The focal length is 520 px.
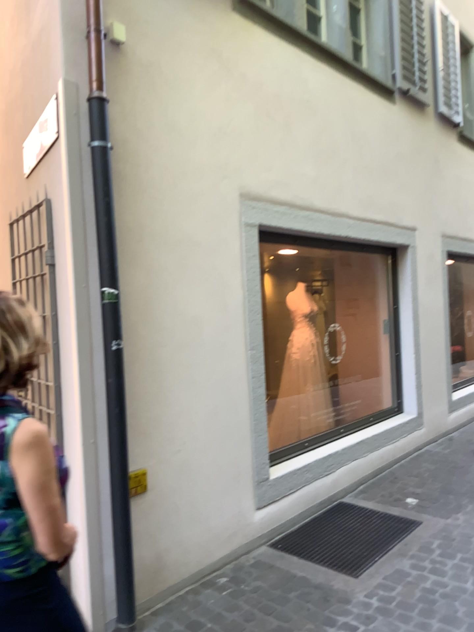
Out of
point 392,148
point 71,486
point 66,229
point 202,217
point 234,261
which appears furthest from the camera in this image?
point 392,148

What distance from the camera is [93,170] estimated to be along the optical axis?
95.0 inches

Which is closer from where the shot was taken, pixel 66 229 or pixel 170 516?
pixel 66 229

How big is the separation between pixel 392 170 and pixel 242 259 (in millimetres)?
2296

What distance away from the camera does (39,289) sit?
311 cm

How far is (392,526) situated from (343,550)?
0.49 metres

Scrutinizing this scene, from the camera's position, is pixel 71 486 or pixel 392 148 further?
pixel 392 148

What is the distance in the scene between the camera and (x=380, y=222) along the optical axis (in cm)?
461

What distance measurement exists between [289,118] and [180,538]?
9.33ft

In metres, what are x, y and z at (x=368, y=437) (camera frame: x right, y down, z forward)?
(1.12, 1.06, 4.50)

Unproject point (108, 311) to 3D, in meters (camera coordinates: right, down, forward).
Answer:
(-0.60, -0.01, 2.41)

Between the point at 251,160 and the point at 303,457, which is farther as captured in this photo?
the point at 303,457

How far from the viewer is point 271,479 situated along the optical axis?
3496mm

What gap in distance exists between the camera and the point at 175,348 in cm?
286

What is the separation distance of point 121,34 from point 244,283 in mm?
1539

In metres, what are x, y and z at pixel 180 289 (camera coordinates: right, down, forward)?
(-0.32, -0.14, 2.89)

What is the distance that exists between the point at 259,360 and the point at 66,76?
1.96m

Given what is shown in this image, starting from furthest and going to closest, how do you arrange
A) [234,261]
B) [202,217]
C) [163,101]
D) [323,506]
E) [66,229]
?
1. [323,506]
2. [234,261]
3. [202,217]
4. [163,101]
5. [66,229]

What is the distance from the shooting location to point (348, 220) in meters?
4.26

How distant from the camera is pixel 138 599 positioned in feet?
8.55

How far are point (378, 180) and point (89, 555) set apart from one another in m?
3.75

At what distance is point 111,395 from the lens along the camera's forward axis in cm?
243

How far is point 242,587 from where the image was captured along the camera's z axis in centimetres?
281
